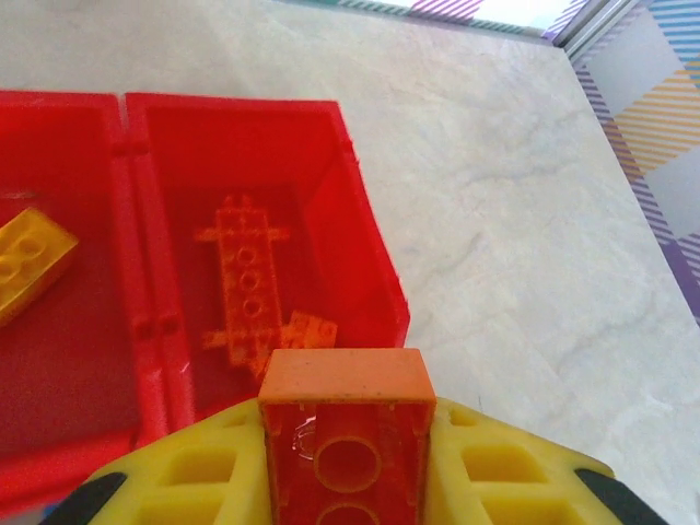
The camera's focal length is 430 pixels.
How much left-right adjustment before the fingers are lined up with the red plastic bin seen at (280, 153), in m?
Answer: 0.04 m to the left
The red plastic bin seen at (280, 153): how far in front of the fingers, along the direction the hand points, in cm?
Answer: 21 cm
